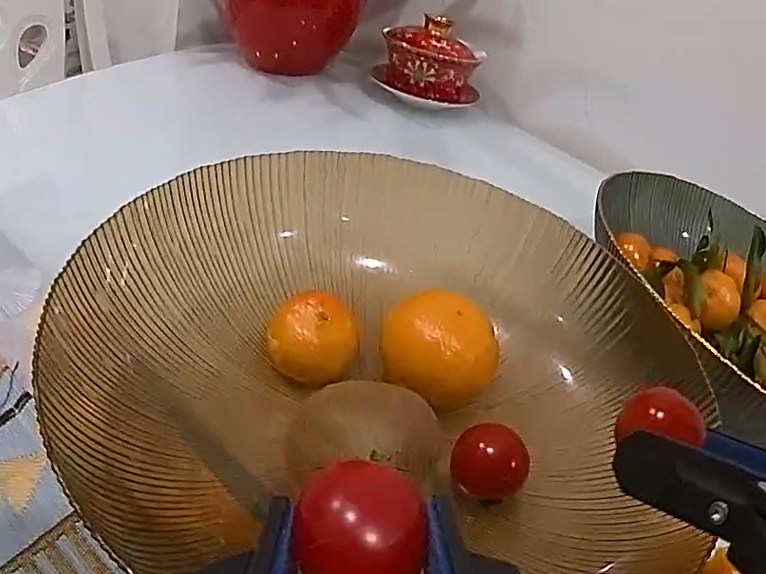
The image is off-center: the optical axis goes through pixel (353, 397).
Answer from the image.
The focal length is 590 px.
Question: What is the position of the red lidded cup expressed in the camera frame? Axes: x forward, y left, z up. Answer in cm.
Answer: (50.6, -7.2, 30.2)

Question: What are the camera-frame x, y, z coordinates of the potted plant, in cm? The axes are x forward, y left, z up.
Answer: (51.1, 6.2, 35.4)

Question: Please state where the smaller mandarin is relative to the camera as three numbers (x, y, z) in cm, using axes x forward, y left, z up.
Answer: (25.6, 1.9, 1.5)

